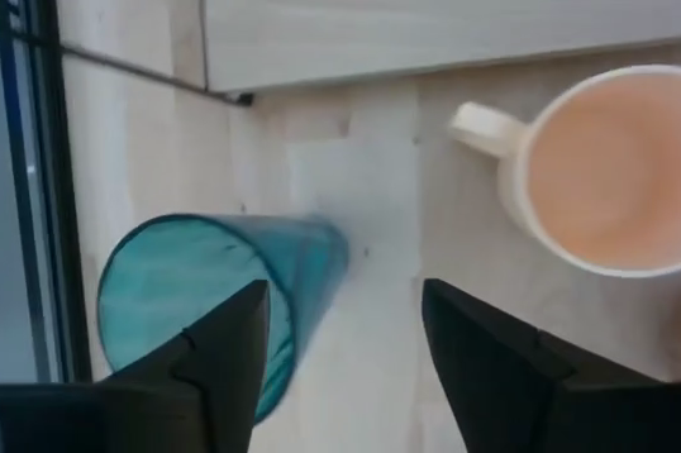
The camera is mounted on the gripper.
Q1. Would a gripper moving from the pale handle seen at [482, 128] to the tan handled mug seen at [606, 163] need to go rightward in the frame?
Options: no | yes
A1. yes

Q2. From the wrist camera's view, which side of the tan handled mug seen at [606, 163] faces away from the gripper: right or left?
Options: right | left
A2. right

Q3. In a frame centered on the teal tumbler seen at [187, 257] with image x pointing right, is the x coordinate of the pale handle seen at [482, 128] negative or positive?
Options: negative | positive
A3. positive

